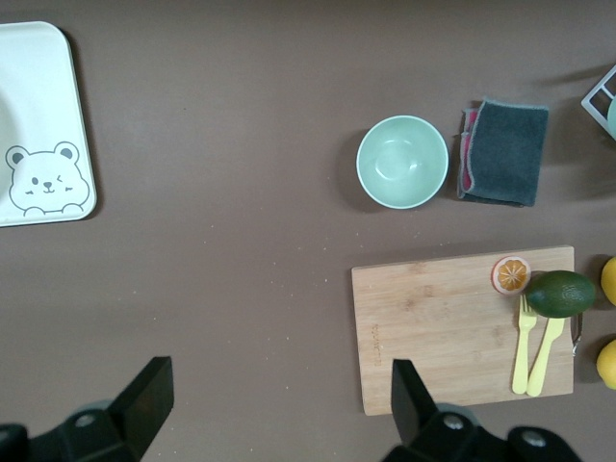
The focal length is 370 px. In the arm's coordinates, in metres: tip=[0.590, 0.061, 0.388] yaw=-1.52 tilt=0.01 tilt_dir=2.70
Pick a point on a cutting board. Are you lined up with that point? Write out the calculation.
Cutting board: at (435, 313)
Going straight down, the gripper lands at: (301, 240)
Gap right in the image ≈ 0.199 m
Gap up in the image ≈ -0.111 m
Image right, in the arm's axes = (cos(yaw), sin(yaw)) = (cos(-1.52), sin(-1.52)) = (0.051, -0.999)
Image up, in the arm's axes = (-sin(yaw), cos(yaw)) = (0.999, 0.051)
Move = gap right × image right + gap up × image up = 0.199 × (0.051, -0.999) + (-0.111) × (0.999, 0.051) = (-0.101, -0.204) m
New position = tip + move = (0.590, 0.061) + (-0.101, -0.204) = (0.489, -0.143) m
Length of the move = √((-0.101)² + (-0.204)²) = 0.228 m
Lined up (within 0.02 m)? 0.228 ≥ 0.02, so no
